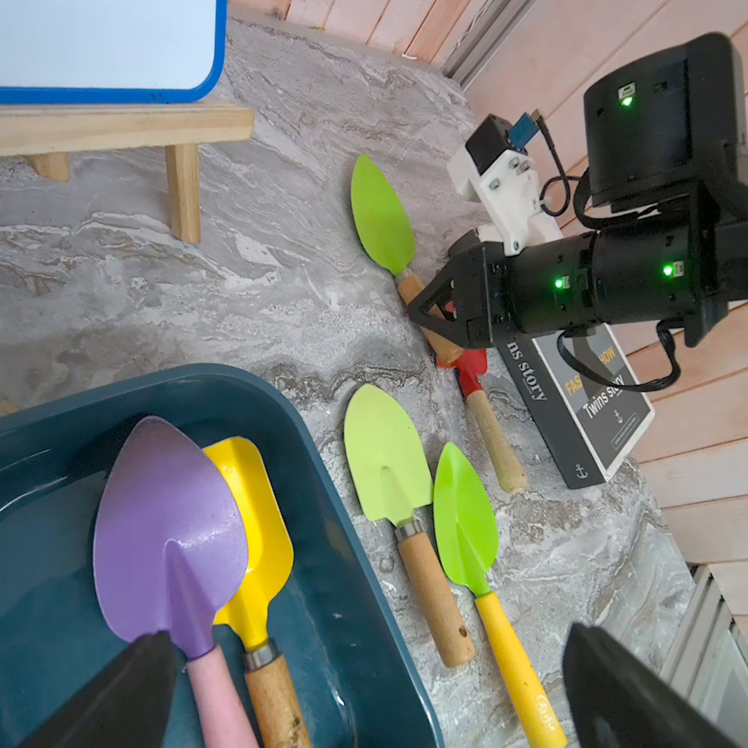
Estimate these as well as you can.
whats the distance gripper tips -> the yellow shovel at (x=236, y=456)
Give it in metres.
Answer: 0.156 m
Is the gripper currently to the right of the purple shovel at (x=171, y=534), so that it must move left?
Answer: yes
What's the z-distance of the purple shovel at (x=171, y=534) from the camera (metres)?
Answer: 0.219 m
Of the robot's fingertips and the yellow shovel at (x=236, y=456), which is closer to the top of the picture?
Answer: the yellow shovel at (x=236, y=456)
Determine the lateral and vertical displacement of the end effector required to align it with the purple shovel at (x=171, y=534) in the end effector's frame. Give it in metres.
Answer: 0.099 m to the left, 0.067 m down
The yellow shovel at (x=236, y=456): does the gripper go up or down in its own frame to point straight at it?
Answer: down
